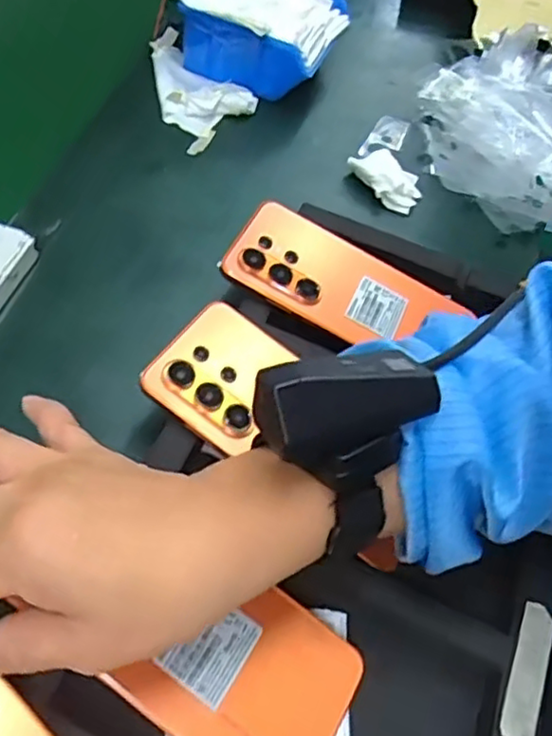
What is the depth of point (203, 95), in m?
0.59
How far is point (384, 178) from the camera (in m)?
0.54
